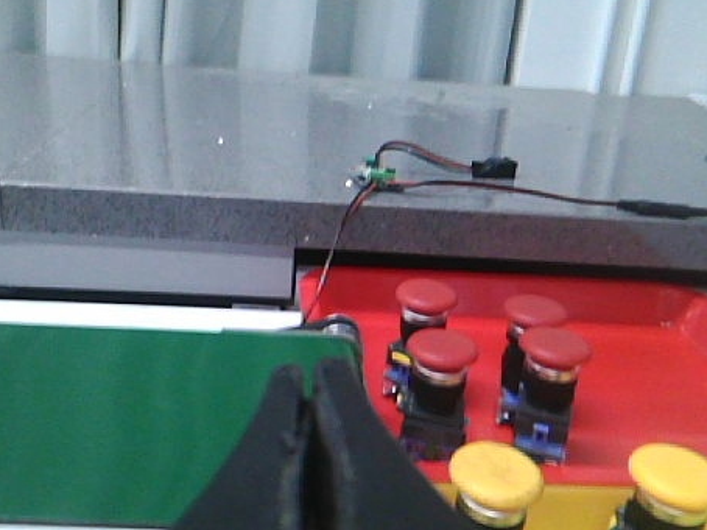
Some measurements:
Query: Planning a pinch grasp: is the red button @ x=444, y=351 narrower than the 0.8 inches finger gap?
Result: no
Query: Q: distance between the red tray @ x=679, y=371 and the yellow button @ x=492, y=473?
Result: 0.305 metres
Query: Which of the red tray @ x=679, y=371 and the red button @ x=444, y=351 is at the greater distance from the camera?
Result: the red tray
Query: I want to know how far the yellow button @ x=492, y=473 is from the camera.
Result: 0.316 metres
